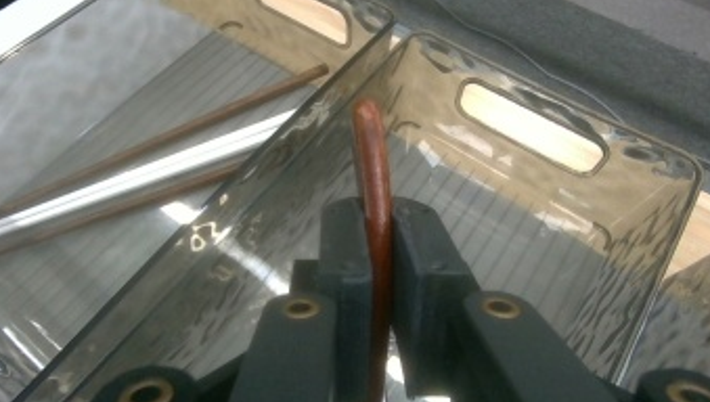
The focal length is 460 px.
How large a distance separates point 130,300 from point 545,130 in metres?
0.220

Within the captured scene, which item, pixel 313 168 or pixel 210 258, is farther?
pixel 313 168

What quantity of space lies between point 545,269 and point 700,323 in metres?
0.075

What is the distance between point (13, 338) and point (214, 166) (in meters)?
0.144

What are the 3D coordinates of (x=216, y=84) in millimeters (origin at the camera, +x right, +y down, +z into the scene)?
(-100, -84, 324)

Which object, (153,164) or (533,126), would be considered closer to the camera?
(533,126)

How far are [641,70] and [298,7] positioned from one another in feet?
4.259

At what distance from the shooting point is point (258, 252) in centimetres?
24.6

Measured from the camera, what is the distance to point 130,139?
299 mm

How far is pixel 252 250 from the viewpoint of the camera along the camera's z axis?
23.6cm

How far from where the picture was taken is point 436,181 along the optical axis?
289 millimetres

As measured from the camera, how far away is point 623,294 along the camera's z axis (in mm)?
211

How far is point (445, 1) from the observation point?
139.2 cm

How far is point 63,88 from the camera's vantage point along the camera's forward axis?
27.0cm

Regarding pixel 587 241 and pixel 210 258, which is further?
pixel 587 241

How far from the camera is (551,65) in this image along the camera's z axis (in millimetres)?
1282

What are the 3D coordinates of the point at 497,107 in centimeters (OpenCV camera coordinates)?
(7.9, -5.2, 25.8)

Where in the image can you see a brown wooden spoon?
(371, 176)
